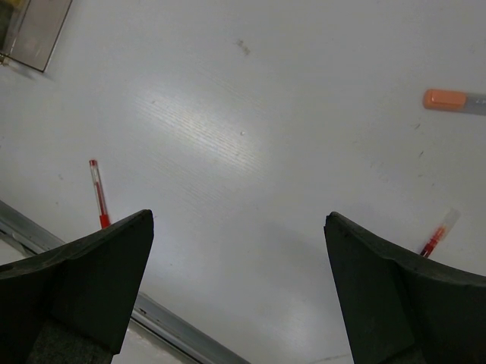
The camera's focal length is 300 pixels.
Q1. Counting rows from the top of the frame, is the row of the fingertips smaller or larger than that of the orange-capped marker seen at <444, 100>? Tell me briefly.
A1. The row number is larger for the fingertips.

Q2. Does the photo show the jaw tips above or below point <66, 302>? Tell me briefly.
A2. In the photo, the jaw tips are above point <66, 302>.

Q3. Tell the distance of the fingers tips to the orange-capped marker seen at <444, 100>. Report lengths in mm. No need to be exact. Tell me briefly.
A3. Close to 360 millimetres.

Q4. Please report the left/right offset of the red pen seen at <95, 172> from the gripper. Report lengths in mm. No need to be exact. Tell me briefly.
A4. Around 227 millimetres to the left.

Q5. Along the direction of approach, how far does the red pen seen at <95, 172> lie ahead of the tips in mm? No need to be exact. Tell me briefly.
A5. 212 millimetres forward.

